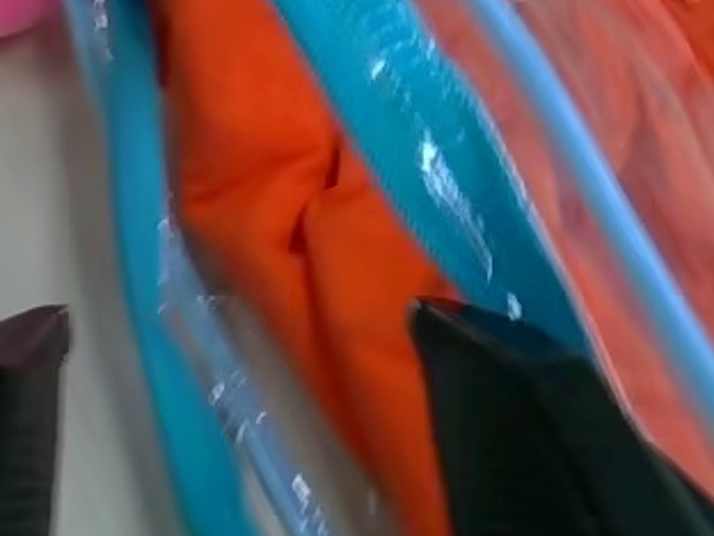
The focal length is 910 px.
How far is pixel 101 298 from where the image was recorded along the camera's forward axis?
0.554 ft

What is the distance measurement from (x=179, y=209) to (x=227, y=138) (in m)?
0.017

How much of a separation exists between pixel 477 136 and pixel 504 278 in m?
0.017

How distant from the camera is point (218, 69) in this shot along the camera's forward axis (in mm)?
159

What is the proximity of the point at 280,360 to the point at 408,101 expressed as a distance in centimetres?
7.0

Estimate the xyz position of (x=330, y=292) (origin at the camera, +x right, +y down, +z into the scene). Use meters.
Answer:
(-0.005, 0.004, 0.160)

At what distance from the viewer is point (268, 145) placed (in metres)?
0.163

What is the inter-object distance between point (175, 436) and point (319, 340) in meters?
0.030

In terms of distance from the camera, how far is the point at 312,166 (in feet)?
0.546

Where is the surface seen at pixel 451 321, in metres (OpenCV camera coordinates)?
(0.009, 0.005, 0.096)

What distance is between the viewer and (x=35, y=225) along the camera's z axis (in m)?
0.175

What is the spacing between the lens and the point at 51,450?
0.297 feet

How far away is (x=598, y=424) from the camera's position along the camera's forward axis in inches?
2.89

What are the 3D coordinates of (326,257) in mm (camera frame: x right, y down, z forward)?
(-6, -2, 160)

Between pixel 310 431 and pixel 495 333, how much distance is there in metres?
0.078

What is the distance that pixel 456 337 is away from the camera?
0.308 feet

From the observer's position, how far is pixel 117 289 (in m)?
0.170
